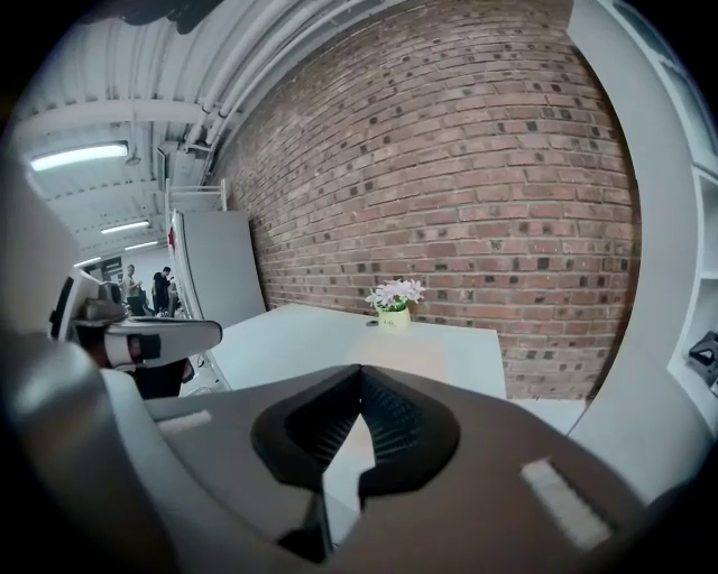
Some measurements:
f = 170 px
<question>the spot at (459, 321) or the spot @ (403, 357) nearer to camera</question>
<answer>The spot @ (403, 357).</answer>
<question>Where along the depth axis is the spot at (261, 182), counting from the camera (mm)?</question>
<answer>1051 mm.</answer>
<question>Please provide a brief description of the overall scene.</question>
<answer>The view shows a pale table with a small potted arrangement of pink and white flowers on it, set against a reddish-brown wall. A dark gripper occupies the foreground, and white shelving stands on the right. On the left, people are visible in the background beneath ceiling lights and exposed pipes.</answer>
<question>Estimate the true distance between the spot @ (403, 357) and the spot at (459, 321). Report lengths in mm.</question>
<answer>291 mm.</answer>
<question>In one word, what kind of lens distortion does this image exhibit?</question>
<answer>Fisheye</answer>
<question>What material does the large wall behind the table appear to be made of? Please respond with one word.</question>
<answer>Brick</answer>
